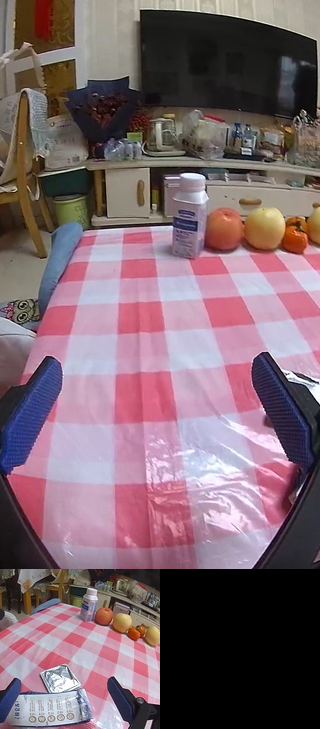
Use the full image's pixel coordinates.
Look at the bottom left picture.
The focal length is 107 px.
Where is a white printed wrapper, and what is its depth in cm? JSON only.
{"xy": [49, 709], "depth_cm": 14.3}
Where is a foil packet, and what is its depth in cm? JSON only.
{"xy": [60, 678], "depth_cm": 20.5}
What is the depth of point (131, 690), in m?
0.200
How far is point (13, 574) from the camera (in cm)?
96.7
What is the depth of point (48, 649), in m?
0.279
